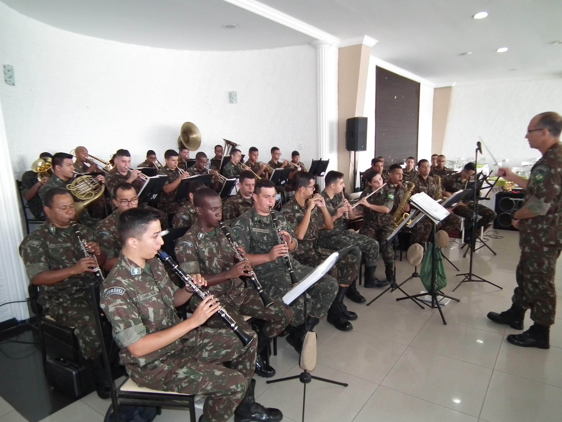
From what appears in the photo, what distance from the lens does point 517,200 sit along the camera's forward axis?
693 centimetres

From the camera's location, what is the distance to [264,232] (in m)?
3.14

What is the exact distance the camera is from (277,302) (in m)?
2.73

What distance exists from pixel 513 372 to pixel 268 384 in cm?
190

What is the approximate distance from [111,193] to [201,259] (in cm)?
294

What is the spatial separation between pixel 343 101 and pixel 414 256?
184 inches

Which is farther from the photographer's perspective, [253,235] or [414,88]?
[414,88]

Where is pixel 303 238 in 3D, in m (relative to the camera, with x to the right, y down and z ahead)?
(0.23, 0.28, 3.57)

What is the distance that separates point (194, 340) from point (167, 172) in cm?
463

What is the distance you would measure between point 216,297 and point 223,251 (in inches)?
14.0

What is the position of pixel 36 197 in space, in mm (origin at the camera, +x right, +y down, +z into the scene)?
(-3430, -196, 4922)

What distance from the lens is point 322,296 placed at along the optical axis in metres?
3.12

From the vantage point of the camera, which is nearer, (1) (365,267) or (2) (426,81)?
(1) (365,267)

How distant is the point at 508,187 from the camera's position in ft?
23.6

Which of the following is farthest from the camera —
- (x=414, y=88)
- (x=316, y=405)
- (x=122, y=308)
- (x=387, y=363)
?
(x=414, y=88)

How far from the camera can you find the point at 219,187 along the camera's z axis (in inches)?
258

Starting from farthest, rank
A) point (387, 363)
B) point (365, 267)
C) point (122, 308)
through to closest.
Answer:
1. point (365, 267)
2. point (387, 363)
3. point (122, 308)

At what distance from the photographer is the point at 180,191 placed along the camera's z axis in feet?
16.9

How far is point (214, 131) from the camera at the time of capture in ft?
26.8

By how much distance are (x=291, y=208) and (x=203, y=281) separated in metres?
1.79

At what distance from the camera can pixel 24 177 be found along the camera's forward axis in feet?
16.5

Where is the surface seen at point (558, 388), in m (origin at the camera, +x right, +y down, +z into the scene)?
(2.00, 1.28, 2.52)
